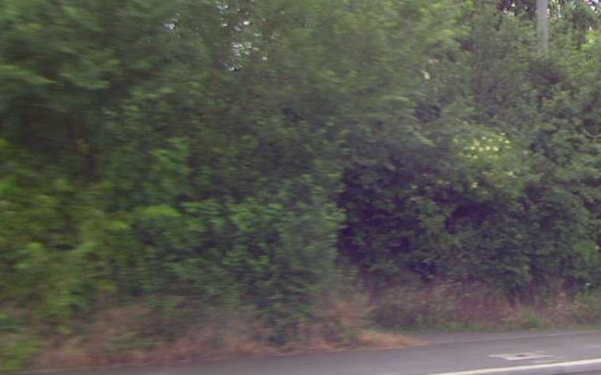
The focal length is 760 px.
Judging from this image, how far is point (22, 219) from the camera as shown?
32.0ft

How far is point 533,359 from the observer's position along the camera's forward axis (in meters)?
8.78

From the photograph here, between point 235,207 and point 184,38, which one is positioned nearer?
point 184,38

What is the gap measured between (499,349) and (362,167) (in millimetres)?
4845

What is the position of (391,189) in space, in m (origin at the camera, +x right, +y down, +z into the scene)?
(1.78, 0.04, 14.83)

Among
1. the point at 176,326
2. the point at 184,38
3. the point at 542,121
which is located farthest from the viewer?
the point at 542,121

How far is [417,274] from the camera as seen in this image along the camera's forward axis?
1509 centimetres

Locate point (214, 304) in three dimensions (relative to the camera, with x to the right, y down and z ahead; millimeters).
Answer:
(-1103, 1502, 10476)

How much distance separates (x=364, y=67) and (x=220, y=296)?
3793 millimetres

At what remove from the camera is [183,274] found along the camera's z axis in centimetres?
1031

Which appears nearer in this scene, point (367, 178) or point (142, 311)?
point (142, 311)

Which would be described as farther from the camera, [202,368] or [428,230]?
[428,230]

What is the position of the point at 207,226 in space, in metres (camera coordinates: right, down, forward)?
(-1.19, 0.52, 10.55)

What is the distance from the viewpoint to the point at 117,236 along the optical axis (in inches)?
398

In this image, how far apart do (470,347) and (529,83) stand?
26.5 ft

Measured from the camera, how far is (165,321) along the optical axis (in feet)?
33.1

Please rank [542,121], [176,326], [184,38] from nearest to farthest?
[184,38] < [176,326] < [542,121]

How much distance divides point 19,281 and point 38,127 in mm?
1751

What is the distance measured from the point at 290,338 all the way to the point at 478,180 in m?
5.66

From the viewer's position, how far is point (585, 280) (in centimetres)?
1533

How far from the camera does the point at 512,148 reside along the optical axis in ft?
44.2

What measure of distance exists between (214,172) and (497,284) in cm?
657

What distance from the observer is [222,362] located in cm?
1018
